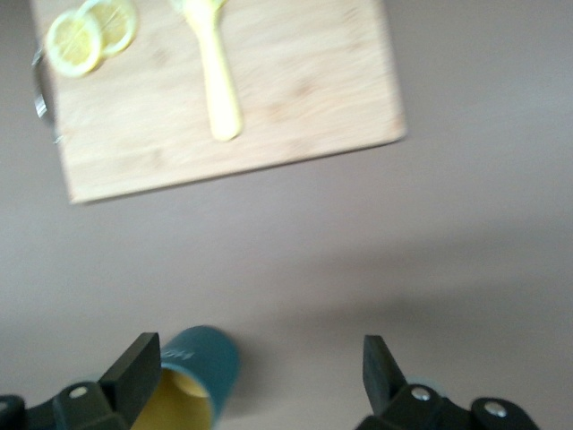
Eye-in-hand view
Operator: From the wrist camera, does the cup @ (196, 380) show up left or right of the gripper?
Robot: left
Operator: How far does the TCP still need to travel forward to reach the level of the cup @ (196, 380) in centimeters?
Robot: 9.3 cm
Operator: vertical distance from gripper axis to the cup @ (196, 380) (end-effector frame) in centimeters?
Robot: down: 7.8 cm
